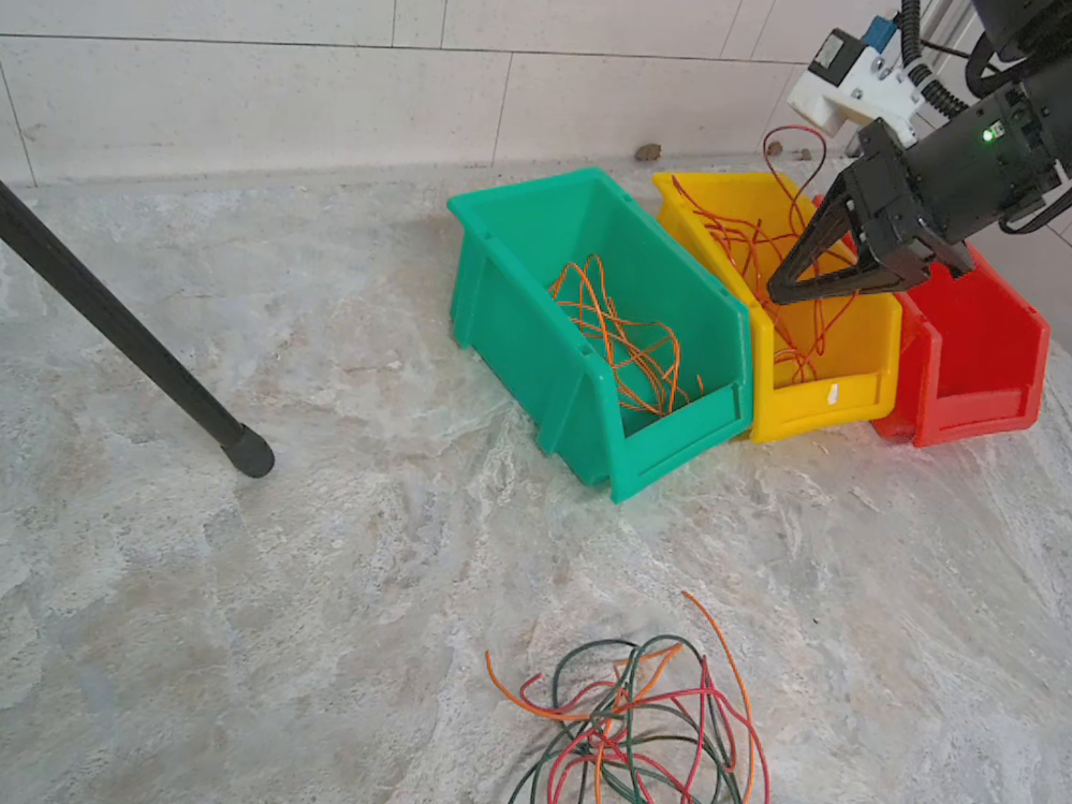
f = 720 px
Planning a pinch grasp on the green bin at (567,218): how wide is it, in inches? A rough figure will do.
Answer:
I'd say 5 inches.
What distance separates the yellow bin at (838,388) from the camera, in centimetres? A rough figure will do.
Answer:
It's roughly 45 centimetres from the lens.
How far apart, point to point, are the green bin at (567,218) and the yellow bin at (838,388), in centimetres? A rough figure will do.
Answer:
I get 20 centimetres.
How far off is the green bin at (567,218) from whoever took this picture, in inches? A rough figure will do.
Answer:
It's about 19 inches away.
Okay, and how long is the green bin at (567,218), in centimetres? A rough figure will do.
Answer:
My estimate is 19 centimetres.
